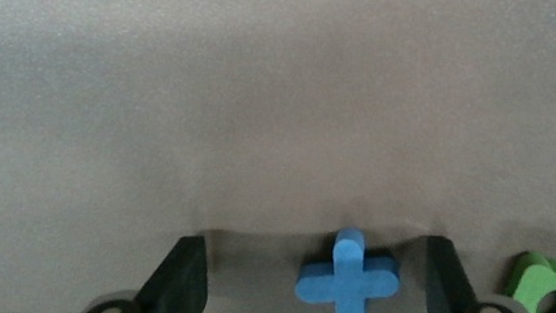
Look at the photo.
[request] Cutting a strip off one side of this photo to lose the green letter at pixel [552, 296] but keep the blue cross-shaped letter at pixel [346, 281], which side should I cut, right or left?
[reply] right
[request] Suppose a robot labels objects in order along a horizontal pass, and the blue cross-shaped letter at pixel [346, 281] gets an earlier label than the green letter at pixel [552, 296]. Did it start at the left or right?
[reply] left
